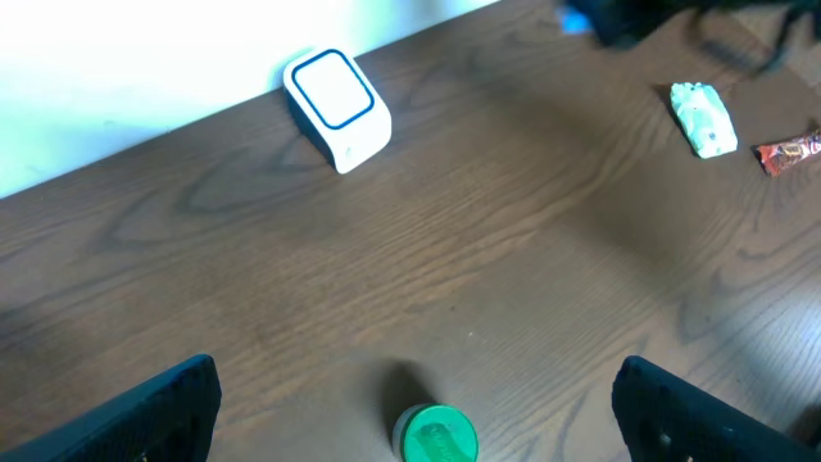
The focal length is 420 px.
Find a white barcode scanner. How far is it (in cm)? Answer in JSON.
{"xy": [338, 107], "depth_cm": 48.0}
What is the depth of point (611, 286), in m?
0.532
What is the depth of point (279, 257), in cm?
47.5
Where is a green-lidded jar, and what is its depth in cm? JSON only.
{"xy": [434, 431], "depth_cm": 35.7}
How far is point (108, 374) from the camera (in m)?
0.405
